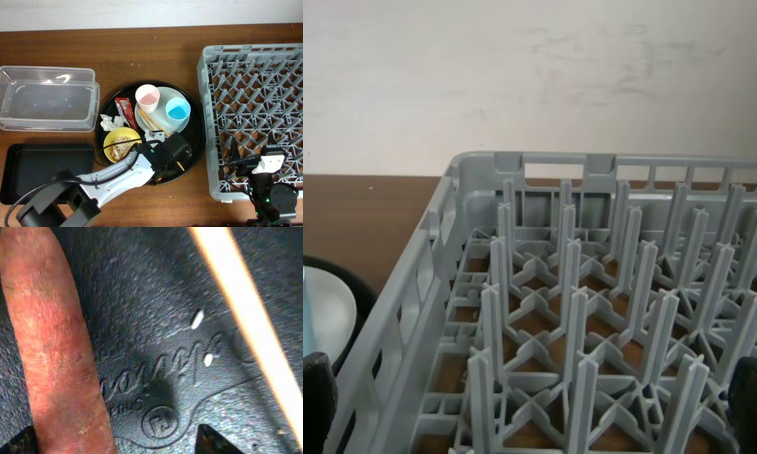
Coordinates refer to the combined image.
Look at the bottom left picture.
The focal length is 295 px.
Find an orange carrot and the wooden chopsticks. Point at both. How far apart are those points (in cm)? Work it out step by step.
Orange carrot: pixel (56, 355), depth ≈ 8.5 cm
Wooden chopsticks: pixel (246, 309), depth ≈ 7.7 cm
Gap in the image plane ≈ 5.3 cm
Depth gap = 8.5 − 7.7 = 0.8 cm
Straight-line distance = √(gap in the image plane² + depth gap²) = √(5.3² + 0.8²) = 5.4 cm
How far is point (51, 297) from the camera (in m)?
0.083
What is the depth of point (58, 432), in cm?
8.6
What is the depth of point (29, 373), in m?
0.087
